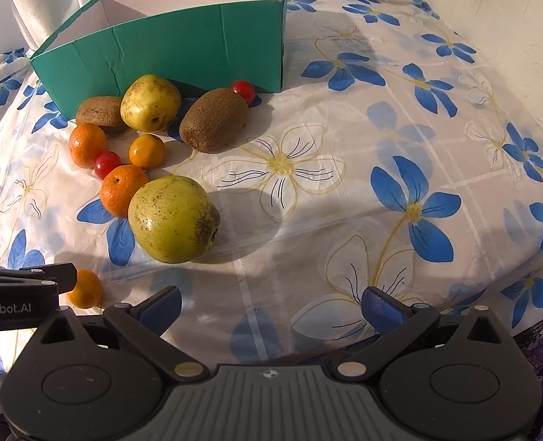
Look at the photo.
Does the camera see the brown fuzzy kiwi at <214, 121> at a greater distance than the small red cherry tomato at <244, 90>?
no
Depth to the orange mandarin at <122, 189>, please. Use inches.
It's about 7.4 inches away.
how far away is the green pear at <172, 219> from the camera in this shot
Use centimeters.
I'd estimate 15.5 centimeters.
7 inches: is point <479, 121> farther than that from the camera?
yes
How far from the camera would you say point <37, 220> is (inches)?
Roughly 8.2 inches.
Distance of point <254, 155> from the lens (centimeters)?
That's 23.2 centimeters.
